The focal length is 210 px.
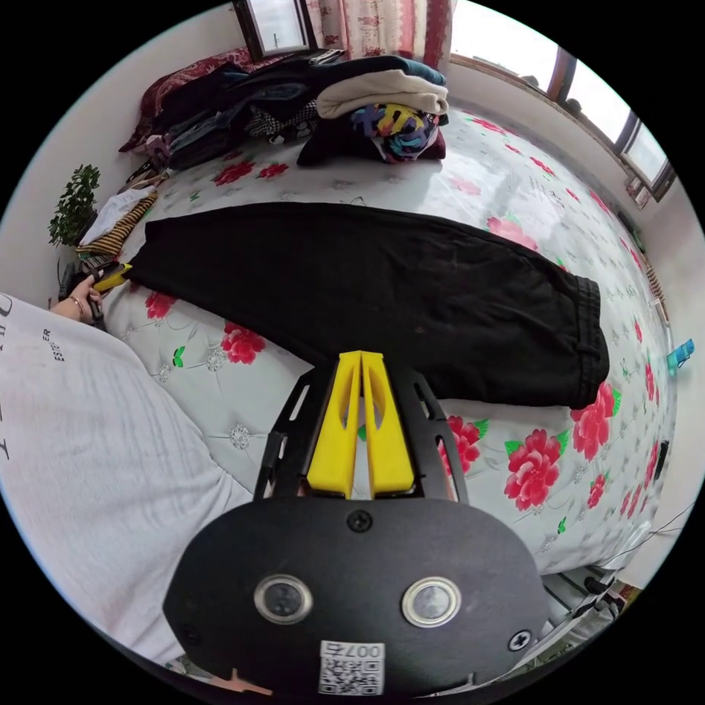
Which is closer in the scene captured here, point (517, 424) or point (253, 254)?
point (517, 424)

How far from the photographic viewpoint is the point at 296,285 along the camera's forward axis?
0.305 m

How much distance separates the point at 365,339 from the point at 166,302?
421mm

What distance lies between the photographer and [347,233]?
322 millimetres

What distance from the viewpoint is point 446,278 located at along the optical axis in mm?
291

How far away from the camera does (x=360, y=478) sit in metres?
0.236

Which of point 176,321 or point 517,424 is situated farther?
point 176,321

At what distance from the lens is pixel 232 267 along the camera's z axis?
326 mm

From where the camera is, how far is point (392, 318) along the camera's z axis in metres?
0.282

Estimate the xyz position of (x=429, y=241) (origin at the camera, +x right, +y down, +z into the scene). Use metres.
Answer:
(0.129, -0.185, 0.307)

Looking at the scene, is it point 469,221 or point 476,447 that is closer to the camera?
point 476,447

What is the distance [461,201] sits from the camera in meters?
0.358

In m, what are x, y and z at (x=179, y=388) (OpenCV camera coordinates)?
(-0.293, 0.058, 0.277)

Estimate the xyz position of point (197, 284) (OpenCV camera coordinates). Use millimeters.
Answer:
(-298, -134, 326)

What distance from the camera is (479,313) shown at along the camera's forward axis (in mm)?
275

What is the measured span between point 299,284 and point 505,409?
36.7cm

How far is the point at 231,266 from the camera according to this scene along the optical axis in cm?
32.7

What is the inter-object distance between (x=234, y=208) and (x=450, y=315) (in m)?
0.509

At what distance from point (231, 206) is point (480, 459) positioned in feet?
2.280

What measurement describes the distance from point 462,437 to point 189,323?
0.484 m

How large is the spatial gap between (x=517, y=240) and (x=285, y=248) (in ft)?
1.568
